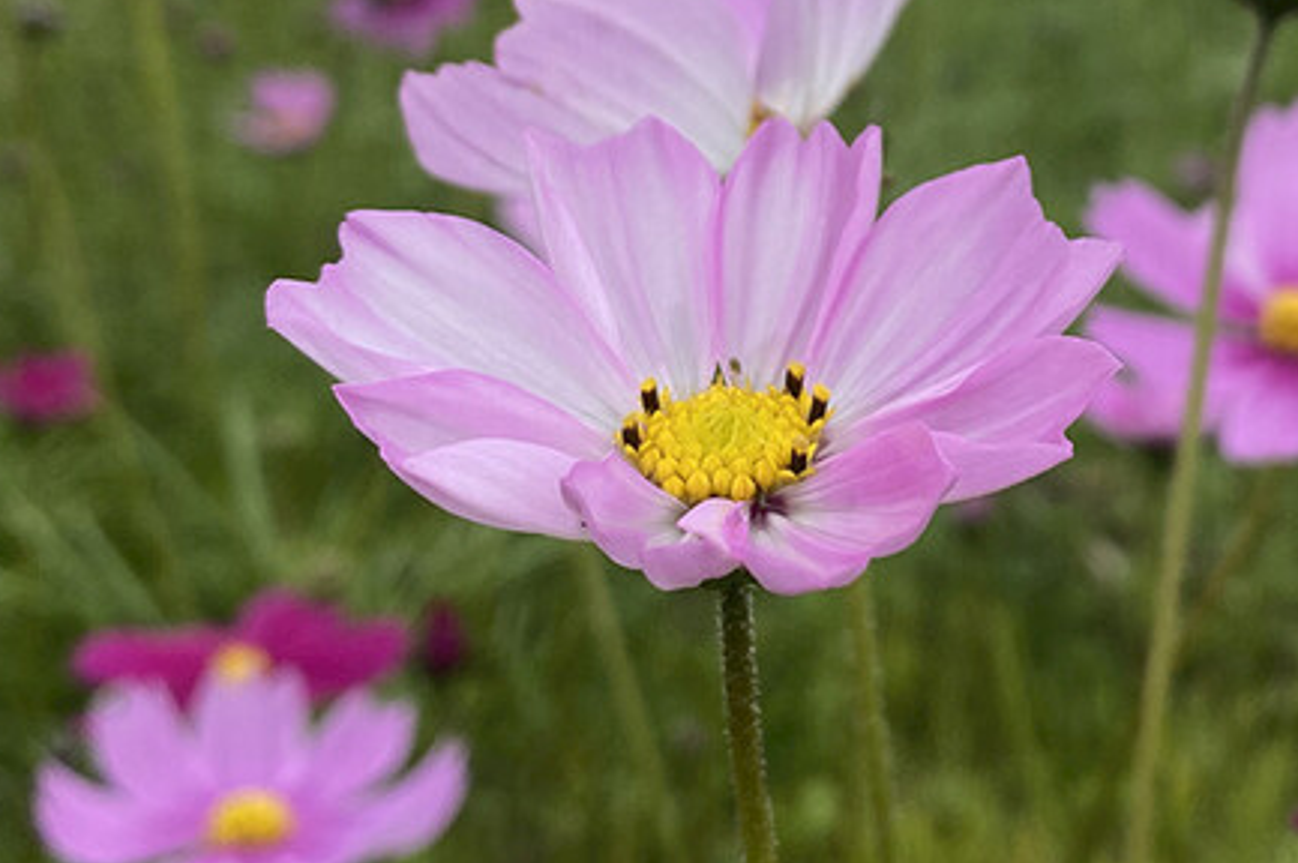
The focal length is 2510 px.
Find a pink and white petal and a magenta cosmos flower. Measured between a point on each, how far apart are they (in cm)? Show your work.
Pink and white petal: at (448, 313), depth ~ 22.0 cm
Magenta cosmos flower: at (717, 349), depth ~ 22.9 cm
Offset in the image plane ~ 2.3 cm
Depth offset = 22.9 - 22.0 = 0.9 cm
Distance = sqrt(offset in the image plane**2 + depth offset**2) = sqrt(2.3**2 + 0.9**2) = 2.5 cm
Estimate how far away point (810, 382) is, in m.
0.231
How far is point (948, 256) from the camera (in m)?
0.218
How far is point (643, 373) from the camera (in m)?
0.230
